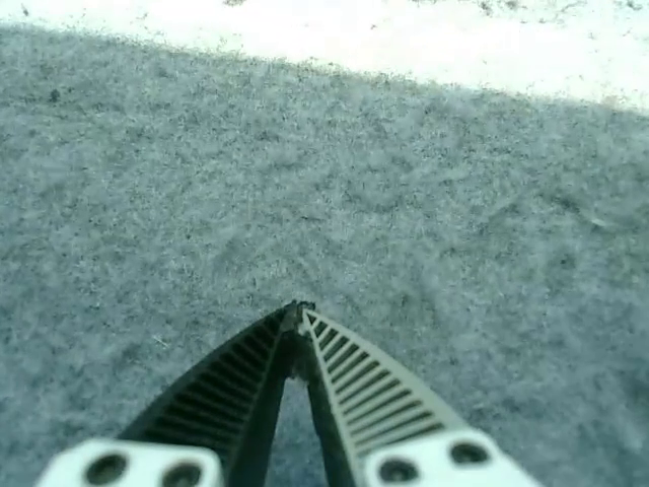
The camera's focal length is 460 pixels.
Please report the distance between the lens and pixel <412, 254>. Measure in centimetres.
17.2
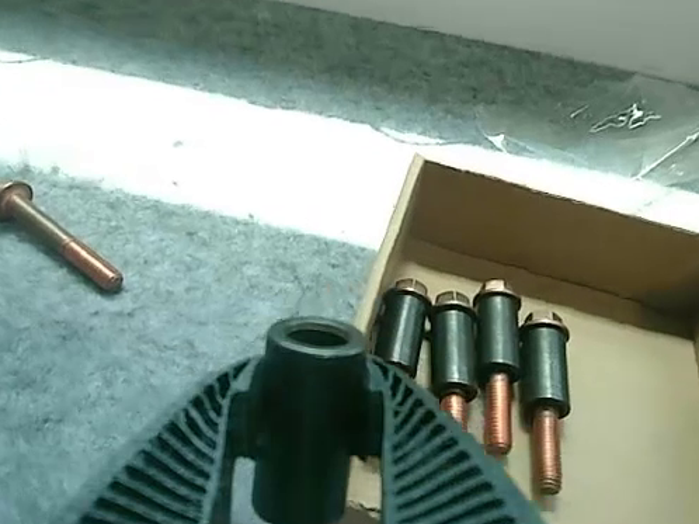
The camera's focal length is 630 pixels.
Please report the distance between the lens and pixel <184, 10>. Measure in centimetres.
43.4
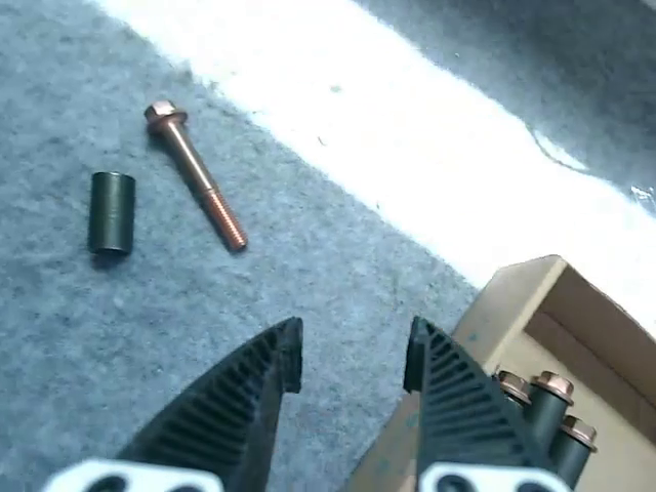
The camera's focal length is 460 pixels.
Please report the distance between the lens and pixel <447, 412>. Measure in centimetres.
9.4
